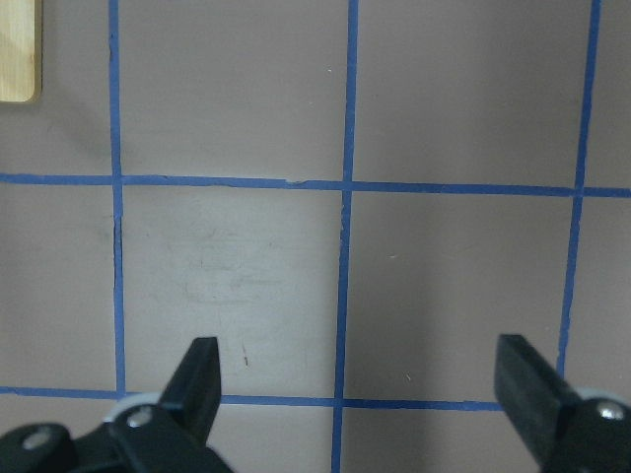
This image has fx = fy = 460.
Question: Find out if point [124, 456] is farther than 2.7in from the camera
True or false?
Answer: True

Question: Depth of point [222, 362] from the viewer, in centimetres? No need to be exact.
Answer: Roughly 49cm

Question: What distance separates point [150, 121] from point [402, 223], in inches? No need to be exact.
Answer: Roughly 11in

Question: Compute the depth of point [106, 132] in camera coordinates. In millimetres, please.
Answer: Roughly 472mm

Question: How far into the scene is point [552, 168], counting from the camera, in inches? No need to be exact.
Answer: Roughly 19in

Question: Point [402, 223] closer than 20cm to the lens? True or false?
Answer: False

